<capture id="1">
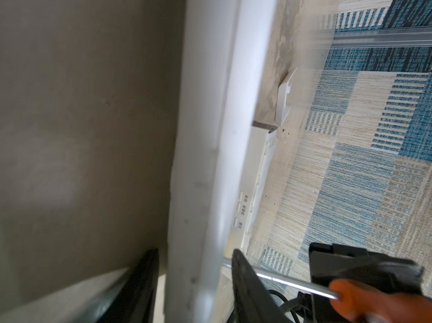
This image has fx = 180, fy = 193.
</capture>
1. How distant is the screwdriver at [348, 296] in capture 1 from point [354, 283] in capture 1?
The distance is about 0.4 inches.
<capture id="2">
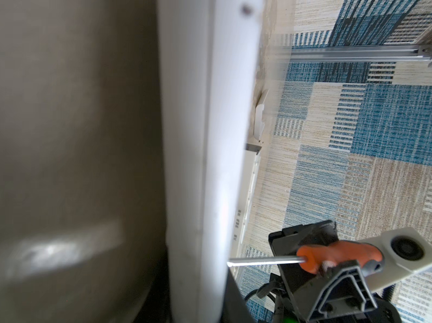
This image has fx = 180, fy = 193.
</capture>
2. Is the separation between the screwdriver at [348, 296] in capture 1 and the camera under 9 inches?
Yes
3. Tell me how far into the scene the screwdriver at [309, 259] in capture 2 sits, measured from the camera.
Looks like 6.8 inches.
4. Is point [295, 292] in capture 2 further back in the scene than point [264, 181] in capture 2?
No
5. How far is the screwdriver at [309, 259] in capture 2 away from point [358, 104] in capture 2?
26.5 inches or so.
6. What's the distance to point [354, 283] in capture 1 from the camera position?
Its depth is about 5.2 inches.
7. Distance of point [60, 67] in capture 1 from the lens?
I'd estimate 1.5 inches.
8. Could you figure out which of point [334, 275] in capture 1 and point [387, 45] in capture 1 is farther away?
Probably point [387, 45] in capture 1.
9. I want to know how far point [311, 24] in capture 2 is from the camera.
Roughly 22.0 inches from the viewpoint.
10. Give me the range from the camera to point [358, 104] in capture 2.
Depth: 26.0 inches.
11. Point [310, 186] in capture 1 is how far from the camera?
26.7 inches, roughly.
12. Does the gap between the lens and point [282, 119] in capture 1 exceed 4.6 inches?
Yes
